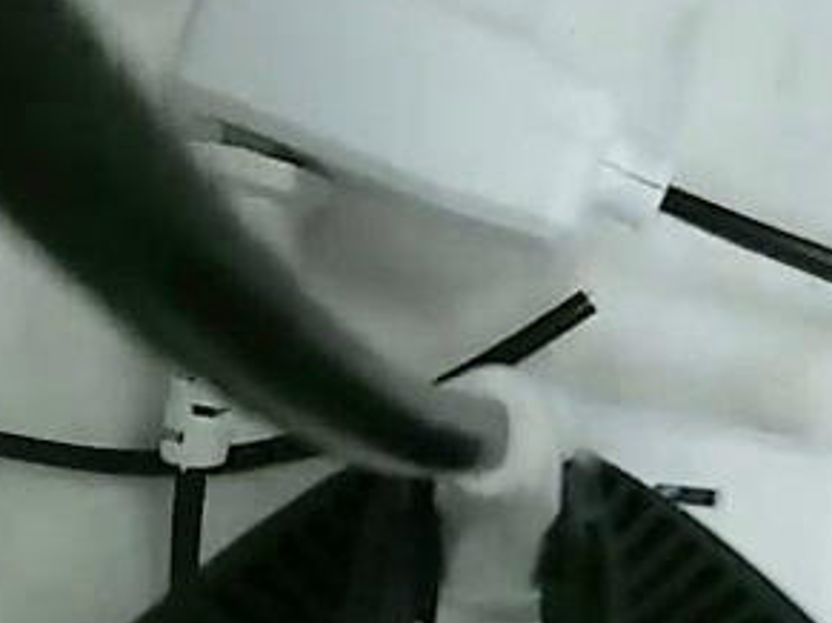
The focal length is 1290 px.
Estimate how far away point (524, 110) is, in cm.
13.7
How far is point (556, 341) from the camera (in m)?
0.160
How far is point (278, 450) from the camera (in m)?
0.159
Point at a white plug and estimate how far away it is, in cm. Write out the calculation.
Location: (398, 95)
Edge pixels: (198, 5), (654, 211)
Size in pixels = sqrt((654 - 198)^2 + (211 - 5)^2) = 500 px
True size ≈ 5.4 cm
Distance = focal length * true size / size in pixels = 1290 * 5.4 / 500 = 13.9 cm
